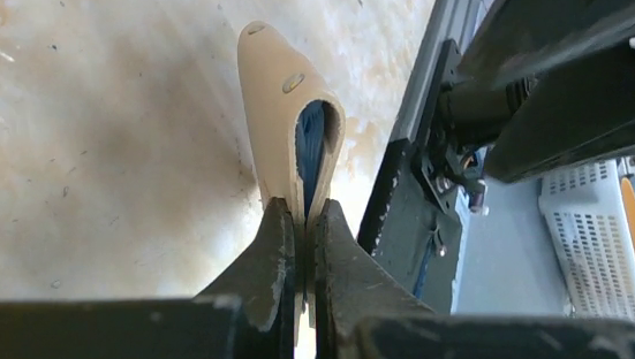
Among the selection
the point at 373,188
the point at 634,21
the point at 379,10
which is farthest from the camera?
the point at 379,10

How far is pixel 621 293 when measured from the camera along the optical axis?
0.762 meters

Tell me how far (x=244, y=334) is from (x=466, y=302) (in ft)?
1.396

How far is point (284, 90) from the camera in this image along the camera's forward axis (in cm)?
13.0

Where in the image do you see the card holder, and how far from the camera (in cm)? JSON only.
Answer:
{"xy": [278, 100], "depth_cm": 13.0}

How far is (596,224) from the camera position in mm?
707

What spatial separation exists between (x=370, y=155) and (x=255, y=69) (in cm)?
19.8

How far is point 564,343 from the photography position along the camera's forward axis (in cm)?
3.3

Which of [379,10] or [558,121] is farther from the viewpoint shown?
[379,10]

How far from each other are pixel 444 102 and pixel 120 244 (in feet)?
1.087

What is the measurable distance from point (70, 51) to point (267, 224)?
3.97 inches

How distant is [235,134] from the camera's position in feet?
0.749

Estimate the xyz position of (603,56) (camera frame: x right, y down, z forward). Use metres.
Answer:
(0.111, -0.048, 0.192)

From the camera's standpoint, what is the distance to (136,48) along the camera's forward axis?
0.188m

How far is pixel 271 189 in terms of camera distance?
13.9cm

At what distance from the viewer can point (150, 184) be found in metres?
0.186

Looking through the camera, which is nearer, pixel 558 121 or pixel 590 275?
pixel 558 121

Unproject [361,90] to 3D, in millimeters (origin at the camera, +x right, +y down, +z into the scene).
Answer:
(30, -62, 341)
